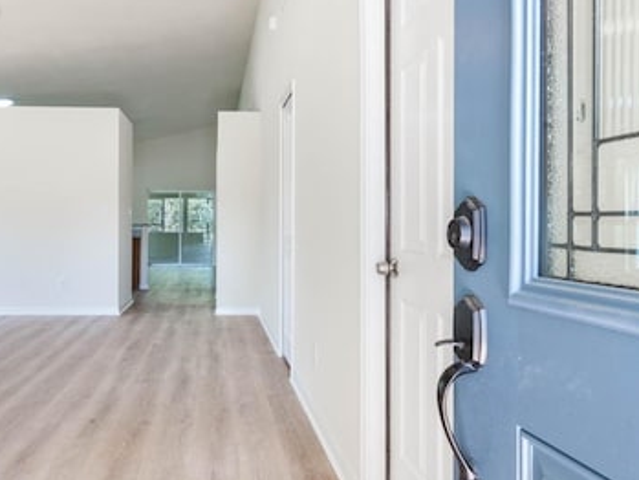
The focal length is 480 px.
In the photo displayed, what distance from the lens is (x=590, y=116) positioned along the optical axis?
59cm

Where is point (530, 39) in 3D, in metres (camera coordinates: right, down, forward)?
(0.23, -0.23, 0.60)

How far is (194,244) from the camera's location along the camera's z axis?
12.1 m

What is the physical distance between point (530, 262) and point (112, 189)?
5842 mm

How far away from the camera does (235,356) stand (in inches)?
158

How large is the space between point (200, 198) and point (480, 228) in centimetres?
1159

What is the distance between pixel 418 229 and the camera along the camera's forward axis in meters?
1.55

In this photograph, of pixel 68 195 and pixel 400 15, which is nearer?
pixel 400 15

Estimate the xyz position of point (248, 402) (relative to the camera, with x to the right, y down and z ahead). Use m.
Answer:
(-0.47, 1.01, 2.97)

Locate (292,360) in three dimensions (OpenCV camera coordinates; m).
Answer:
(-0.22, 0.82, 3.30)

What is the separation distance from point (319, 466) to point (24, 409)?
1.79 meters

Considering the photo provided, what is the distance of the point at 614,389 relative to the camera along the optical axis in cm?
49

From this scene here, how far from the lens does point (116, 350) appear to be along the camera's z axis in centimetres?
402

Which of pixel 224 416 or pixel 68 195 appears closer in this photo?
pixel 224 416

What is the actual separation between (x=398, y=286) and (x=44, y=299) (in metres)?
5.34

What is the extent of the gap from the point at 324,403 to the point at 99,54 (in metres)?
4.89

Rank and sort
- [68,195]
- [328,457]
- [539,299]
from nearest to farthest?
1. [539,299]
2. [328,457]
3. [68,195]

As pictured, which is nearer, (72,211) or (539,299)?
(539,299)

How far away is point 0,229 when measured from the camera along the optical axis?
5.33 m

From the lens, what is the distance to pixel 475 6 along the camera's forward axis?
68 cm

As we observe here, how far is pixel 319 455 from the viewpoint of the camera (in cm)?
232

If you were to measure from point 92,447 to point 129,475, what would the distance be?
0.36 meters

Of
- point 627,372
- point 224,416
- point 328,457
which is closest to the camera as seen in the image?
point 627,372
